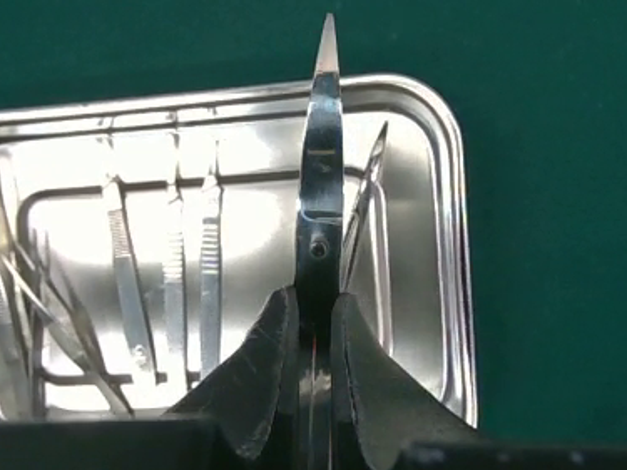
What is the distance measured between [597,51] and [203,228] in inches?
7.43

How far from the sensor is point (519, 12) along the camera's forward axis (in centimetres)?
27.9

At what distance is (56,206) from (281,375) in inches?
9.75

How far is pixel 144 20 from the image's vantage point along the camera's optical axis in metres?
0.301

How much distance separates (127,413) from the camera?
1.021 feet

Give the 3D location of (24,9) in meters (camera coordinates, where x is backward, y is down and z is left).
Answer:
(-0.309, -0.106, 0.136)

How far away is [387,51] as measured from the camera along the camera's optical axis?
0.941 ft

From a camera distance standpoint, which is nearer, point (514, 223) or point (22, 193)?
point (514, 223)

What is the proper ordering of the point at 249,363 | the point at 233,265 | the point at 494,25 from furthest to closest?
the point at 233,265 > the point at 494,25 > the point at 249,363

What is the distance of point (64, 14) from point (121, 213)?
3.81 inches

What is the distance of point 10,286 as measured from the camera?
31.5 cm

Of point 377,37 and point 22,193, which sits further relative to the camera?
point 22,193

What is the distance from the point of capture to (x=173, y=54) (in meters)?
0.300

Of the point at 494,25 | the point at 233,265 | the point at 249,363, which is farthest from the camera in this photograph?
the point at 233,265

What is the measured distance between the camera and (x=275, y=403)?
85mm

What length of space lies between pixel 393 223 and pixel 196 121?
100 millimetres

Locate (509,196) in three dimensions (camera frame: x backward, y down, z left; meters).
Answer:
(-0.283, -0.017, -0.085)

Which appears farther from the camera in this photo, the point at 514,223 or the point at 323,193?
the point at 514,223

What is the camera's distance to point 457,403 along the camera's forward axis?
0.282 meters

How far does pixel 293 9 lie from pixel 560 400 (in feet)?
0.683

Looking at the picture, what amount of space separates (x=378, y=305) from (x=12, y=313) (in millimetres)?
175

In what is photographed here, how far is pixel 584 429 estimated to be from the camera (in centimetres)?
28.4

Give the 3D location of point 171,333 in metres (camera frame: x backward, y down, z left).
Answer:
(-0.308, 0.046, 0.066)
